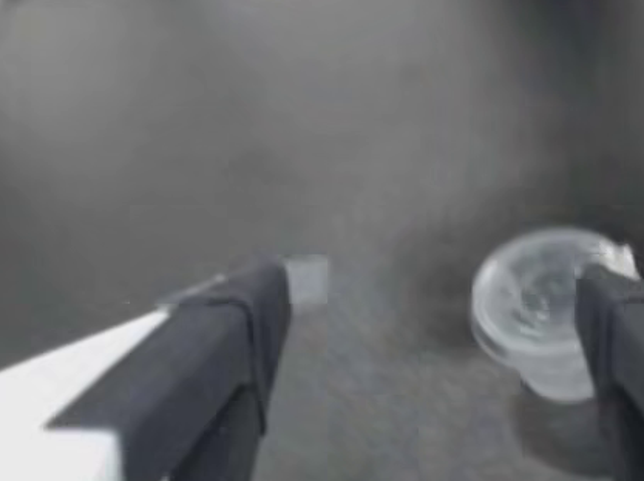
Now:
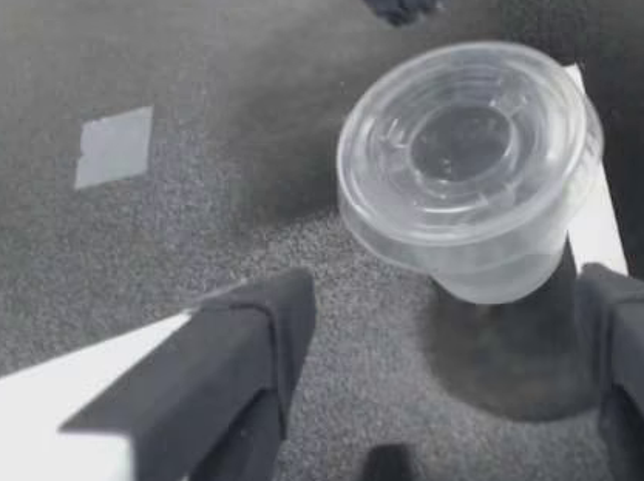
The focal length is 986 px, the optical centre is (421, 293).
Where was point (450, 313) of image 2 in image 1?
[536, 406]
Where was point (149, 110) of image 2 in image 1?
[328, 261]
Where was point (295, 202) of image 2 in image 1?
[432, 329]
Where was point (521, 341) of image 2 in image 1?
[584, 426]
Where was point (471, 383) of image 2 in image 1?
[549, 450]
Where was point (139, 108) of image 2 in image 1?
[321, 259]
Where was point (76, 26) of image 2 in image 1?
[274, 200]
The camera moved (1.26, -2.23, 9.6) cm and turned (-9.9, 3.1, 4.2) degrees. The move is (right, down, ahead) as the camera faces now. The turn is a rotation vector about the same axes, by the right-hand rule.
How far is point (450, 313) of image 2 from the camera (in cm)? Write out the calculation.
In image 1: (536, 406)
Lens distortion: small
Without the rotation = (536, 406) rotated by (9.9, -3.1, -4.2) degrees = (483, 228)
Disparity in y = 228 - 313 = -85 px
Pixels from centre = 228 - 293 = -65 px
Depth = (focal length × move down - pixels from centre × move ahead) / disparity = (986 × (-2.23) - (-65) × 9.6) / (-85) = (-2198.78 - (-624)) / (-85) = -1574.78 / (-85) = 18.5 cm
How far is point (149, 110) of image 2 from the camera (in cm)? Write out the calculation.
In image 1: (328, 261)
Lens distortion: small
Without the rotation = (328, 261) rotated by (9.9, -3.1, -4.2) degrees = (263, 96)
Disparity in x = 263 - 149 = 114 px
Pixels from centre = 263 - 421 = -158 px
Depth = (focal length × move right - pixels from centre × move ahead) / disparity = (986 × 1.26 - (-158) × 9.6) / 114 = (1242.36 - (-1516.8)) / 114 = 2759.16 / 114 = 24.2 cm
